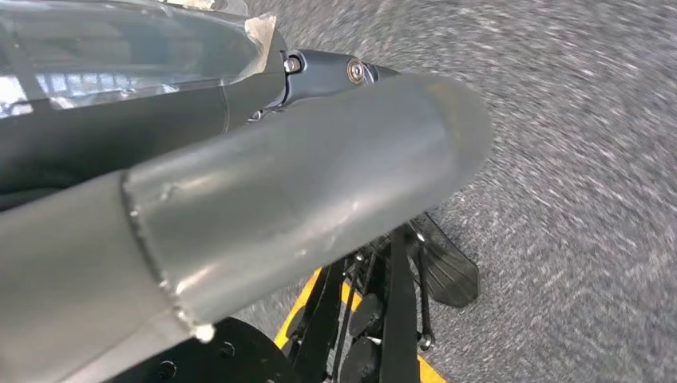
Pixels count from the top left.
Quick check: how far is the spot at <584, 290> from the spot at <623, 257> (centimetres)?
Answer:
~7.1 centimetres
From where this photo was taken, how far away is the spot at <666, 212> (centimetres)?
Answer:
~43.0 centimetres
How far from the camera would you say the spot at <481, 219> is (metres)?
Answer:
~0.572 metres
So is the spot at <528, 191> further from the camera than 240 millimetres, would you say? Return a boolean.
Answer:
true
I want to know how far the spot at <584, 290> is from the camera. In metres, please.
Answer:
~0.502 metres
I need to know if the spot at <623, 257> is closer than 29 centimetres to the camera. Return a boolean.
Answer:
false
